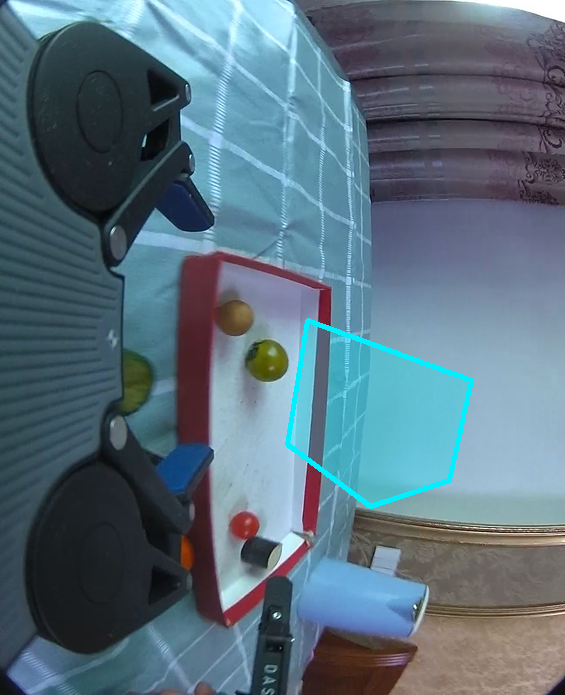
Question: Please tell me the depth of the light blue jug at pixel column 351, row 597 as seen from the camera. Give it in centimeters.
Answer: 44.7 cm.

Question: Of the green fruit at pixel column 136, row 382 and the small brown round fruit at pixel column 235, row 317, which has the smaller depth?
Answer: The green fruit.

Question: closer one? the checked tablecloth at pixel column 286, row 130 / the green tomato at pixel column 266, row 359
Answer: The green tomato.

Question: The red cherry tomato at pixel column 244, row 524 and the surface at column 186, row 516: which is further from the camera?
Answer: The red cherry tomato at pixel column 244, row 524.

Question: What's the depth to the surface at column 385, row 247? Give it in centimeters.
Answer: 124.0 cm.

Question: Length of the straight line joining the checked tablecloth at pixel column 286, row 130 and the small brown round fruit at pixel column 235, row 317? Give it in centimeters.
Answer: 22.8 cm.

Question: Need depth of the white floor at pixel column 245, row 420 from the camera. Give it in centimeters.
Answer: 27.8 cm.

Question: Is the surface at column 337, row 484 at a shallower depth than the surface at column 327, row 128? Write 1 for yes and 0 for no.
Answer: 0

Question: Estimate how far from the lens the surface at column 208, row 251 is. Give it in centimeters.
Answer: 22.3 cm.

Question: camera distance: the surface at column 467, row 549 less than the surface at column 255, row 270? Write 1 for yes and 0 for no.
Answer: 0

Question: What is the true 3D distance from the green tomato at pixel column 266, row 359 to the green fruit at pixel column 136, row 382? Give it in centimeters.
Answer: 12.7 cm.

